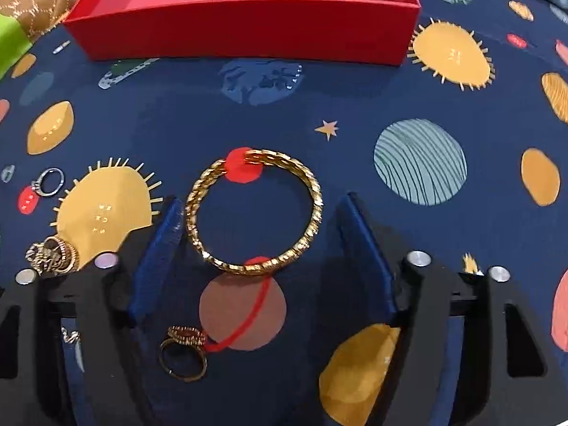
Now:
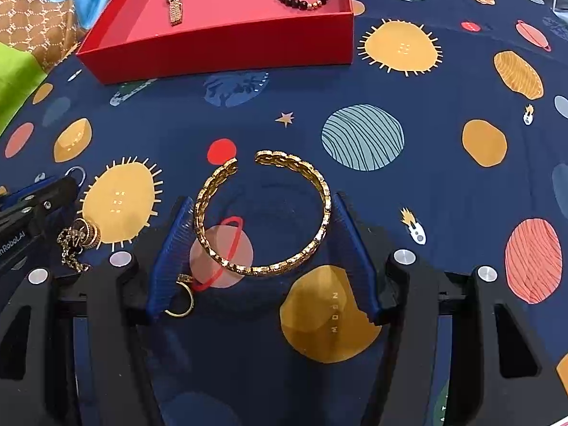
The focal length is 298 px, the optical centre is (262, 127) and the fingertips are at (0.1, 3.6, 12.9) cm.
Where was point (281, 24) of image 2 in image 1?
[316, 7]
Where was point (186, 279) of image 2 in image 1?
[197, 339]
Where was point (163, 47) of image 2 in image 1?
[169, 20]
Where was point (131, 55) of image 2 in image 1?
[129, 26]
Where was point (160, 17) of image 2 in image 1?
out of view
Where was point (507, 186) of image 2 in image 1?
[558, 228]
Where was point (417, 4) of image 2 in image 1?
[460, 8]
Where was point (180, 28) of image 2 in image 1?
out of view
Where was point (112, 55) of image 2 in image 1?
[106, 25]
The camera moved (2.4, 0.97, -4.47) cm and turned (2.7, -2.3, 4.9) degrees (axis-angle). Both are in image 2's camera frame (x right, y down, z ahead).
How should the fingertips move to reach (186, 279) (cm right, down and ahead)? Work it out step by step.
Same point in image 1: (197, 339)
Lens distortion: too large to triangulate
Depth by eye ≈ 13.7 cm
Right of the camera ≈ -4.0 cm
Down from the camera ≈ 7.9 cm
From the fingertips = (right, down, depth) − fingertips = (-4.0, 7.9, 13.7) − (0.1, 3.6, 12.9) = (-4.1, 4.3, 0.8) cm
Between the fingers? no
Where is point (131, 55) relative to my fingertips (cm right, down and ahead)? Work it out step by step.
Same point in image 1: (129, 26)
Lens distortion: too large to triangulate
Depth by eye ≈ 22.5 cm
Right of the camera ≈ -10.9 cm
Down from the camera ≈ -6.0 cm
From the fingertips = (right, down, depth) − fingertips = (-10.9, -6.0, 22.5) − (0.1, 3.6, 12.9) = (-11.0, -9.6, 9.6) cm
Between the fingers? no
